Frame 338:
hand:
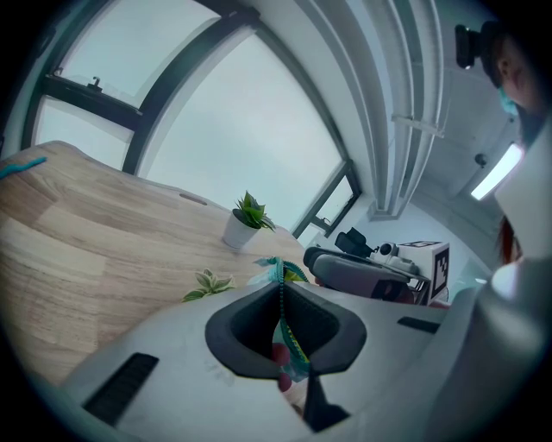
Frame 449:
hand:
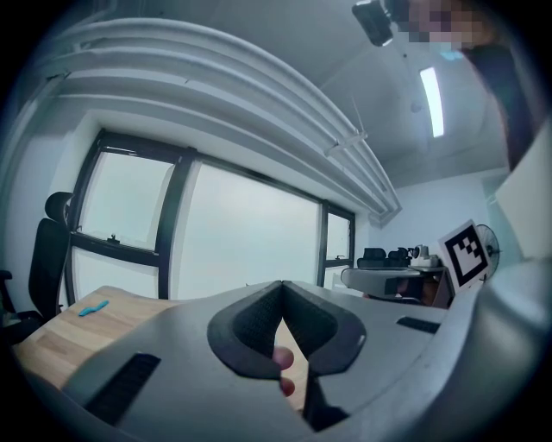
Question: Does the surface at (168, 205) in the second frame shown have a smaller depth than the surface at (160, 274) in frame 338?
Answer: no

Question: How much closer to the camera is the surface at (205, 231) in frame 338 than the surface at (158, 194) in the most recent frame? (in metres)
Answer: 0.409

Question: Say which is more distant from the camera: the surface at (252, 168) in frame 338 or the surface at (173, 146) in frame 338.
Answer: surface at (252, 168) in frame 338

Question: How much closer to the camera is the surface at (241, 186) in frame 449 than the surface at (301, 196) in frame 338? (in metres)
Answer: 0.215

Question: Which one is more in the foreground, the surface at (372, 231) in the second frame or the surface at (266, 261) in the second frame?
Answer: surface at (266, 261) in the second frame

